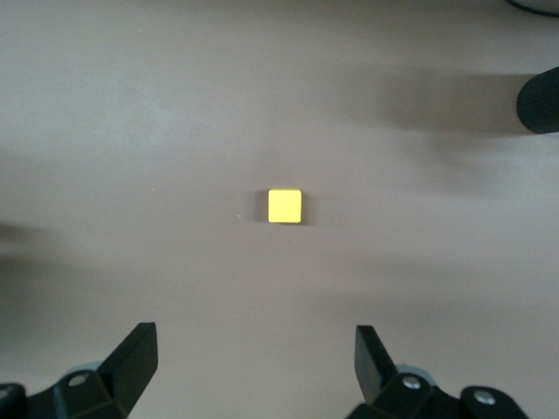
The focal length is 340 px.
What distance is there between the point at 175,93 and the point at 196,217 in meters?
0.206

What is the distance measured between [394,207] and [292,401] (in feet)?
1.289

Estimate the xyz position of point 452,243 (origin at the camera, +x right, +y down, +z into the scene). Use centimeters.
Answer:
(29.1, 5.5, 57.2)

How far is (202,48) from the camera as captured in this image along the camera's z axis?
0.539m

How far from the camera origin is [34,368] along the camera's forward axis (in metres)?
0.608

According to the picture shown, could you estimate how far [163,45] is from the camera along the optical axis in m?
0.540

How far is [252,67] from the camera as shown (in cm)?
54.2

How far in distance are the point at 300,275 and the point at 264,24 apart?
414mm

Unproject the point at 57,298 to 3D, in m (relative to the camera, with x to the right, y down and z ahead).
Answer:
(-0.397, 0.156, 0.592)

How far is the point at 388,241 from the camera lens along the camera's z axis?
0.573 m

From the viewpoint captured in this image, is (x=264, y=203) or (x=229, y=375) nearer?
(x=264, y=203)

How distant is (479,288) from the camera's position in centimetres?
58.1

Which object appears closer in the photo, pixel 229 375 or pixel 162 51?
pixel 162 51

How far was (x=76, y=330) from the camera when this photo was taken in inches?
23.57

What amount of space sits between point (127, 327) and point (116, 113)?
372 millimetres

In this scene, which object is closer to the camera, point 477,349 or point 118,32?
point 118,32

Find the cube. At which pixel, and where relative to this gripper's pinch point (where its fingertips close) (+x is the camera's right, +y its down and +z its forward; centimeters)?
(283, 206), offset (1.3, -6.7, 35.4)

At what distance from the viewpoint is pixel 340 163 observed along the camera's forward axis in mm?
559
